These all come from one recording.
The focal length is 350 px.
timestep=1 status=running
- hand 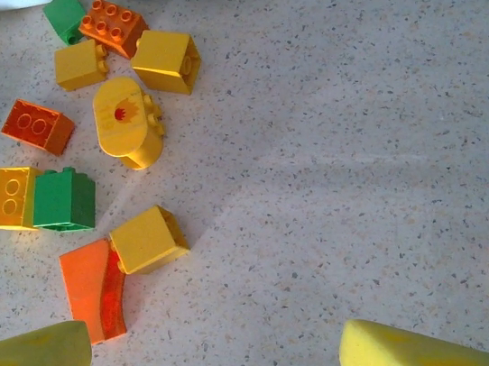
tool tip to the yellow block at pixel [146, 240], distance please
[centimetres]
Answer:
14.3 centimeters
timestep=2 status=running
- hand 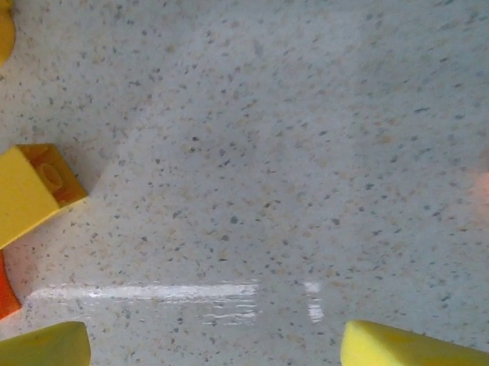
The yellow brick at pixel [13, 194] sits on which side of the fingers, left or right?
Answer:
left
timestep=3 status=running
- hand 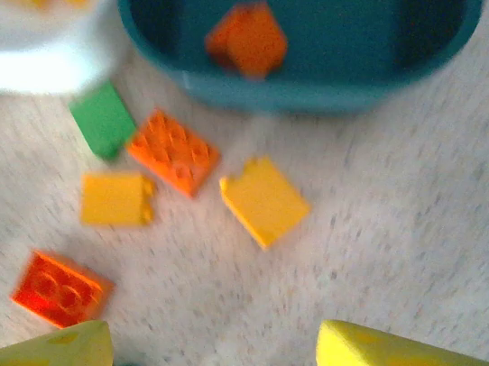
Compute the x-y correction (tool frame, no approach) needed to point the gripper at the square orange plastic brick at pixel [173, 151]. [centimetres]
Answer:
left: 2.2 centimeters / up: 1.0 centimeters
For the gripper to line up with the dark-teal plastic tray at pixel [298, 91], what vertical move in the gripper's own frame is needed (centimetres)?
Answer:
up: 4.9 centimeters
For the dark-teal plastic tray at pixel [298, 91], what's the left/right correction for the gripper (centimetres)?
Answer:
right: 3.8 centimeters
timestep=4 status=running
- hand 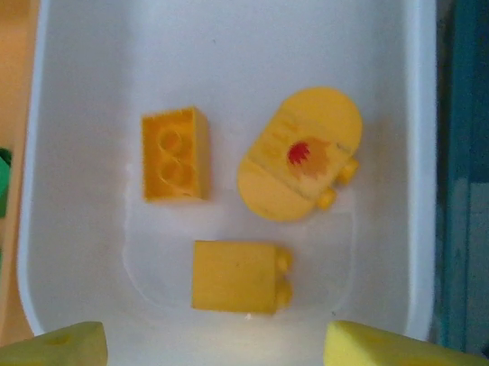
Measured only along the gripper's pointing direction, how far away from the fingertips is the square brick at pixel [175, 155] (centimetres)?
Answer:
10.6 centimeters
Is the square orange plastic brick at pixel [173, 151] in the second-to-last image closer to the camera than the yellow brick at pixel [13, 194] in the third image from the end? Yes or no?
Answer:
no
